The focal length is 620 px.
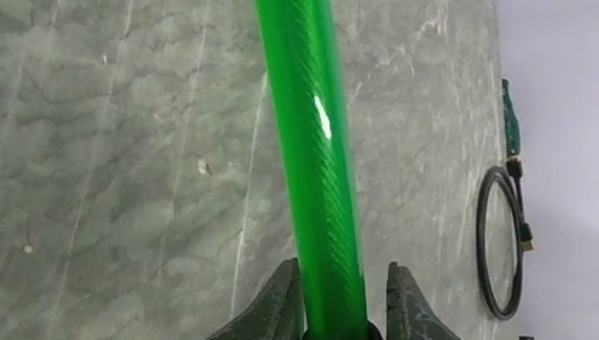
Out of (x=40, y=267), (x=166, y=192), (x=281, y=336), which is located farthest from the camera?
(x=166, y=192)

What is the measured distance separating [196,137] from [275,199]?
2.12 inches

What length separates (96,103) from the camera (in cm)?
20.0

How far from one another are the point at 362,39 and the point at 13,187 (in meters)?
0.232

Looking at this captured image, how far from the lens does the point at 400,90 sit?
40.3cm

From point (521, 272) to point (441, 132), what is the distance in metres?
0.255

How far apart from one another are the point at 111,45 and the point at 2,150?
0.170 ft

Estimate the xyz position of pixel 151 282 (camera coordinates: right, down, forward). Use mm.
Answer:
(-49, 38, 212)

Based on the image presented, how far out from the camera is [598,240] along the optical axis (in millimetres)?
645

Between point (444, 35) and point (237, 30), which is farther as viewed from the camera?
point (444, 35)

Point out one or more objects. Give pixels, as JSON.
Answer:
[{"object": "green cable", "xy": [311, 70]}]

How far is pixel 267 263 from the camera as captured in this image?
0.874 ft

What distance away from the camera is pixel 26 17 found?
0.599 feet

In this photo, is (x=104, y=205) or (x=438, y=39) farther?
(x=438, y=39)

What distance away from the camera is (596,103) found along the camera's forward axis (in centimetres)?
64.2

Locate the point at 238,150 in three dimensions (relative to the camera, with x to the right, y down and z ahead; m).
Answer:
(-0.024, -0.008, 0.256)

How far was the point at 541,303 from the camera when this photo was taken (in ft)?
2.234

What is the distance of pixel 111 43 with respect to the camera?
20.7cm
